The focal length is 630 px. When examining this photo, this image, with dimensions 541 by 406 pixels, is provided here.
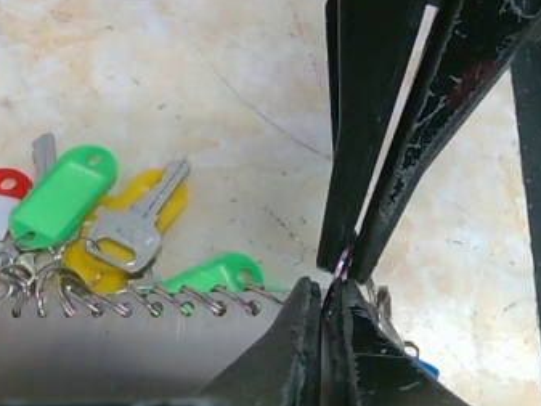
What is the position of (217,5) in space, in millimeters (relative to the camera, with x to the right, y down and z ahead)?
(-25, -93, 301)

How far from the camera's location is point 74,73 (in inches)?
10.80

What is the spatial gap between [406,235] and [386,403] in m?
0.17

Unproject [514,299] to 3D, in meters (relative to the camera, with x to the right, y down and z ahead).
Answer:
(0.093, 0.037, 0.232)

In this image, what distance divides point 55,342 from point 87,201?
0.231ft

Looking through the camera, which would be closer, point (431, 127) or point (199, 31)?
point (431, 127)

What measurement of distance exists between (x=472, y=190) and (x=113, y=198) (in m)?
0.14

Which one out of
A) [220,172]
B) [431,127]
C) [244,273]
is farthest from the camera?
[220,172]

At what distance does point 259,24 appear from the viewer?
0.973 feet

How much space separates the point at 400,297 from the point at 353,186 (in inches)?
4.13

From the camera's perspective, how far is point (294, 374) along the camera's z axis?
90mm

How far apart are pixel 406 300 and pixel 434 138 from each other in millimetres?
116

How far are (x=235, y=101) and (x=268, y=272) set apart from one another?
0.08 meters

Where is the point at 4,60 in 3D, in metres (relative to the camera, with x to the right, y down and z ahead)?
(-0.112, -0.060, 0.275)

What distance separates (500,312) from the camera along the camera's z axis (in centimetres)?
22.9

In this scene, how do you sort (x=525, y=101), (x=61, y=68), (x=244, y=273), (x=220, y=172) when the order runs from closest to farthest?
(x=244, y=273) → (x=220, y=172) → (x=61, y=68) → (x=525, y=101)

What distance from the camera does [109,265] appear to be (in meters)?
0.23

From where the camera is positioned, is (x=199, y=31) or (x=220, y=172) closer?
(x=220, y=172)

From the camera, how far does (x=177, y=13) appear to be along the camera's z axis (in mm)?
296

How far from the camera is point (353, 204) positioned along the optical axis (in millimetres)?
140

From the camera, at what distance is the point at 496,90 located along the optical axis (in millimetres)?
285

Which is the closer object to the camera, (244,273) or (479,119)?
(244,273)

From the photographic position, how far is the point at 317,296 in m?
0.14
